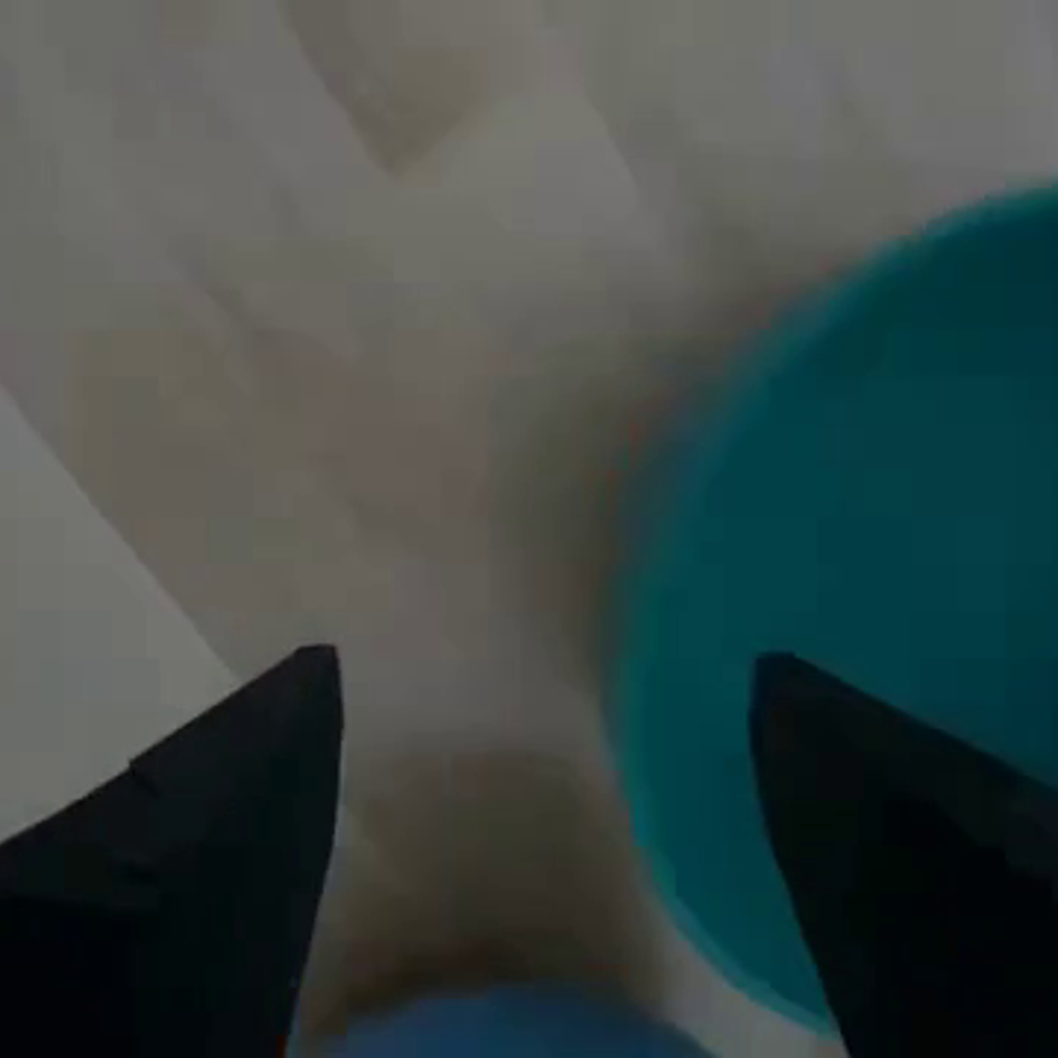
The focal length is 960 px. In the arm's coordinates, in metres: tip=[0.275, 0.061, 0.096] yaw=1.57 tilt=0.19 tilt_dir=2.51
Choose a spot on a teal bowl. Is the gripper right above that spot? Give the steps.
Teal bowl: at (1000, 530)
Going straight down, the gripper lands at: (444, 522)
Error right in the picture ~ 0.125 m
Error up in the picture ~ -0.003 m
Picture right, in the arm's axes = (cos(yaw), sin(yaw)) = (cos(1.57), sin(1.57)) = (0.001, 1.000)
Picture up, in the arm's axes = (-sin(yaw), cos(yaw)) = (-1.000, 0.001)
Move = error right * picture right + error up * picture up = 0.125 * (0.001, 1.000) + (-0.003) * (-1.000, 0.001) = (0.003, 0.125) m
Goal = tip + move = (0.275, 0.061) + (0.003, 0.125) = (0.278, 0.186) m
Length of the move = sqrt(0.003**2 + 0.125**2) = 0.125 m
Lined up (within 0.02 m)? 0.125 >= 0.02, so no
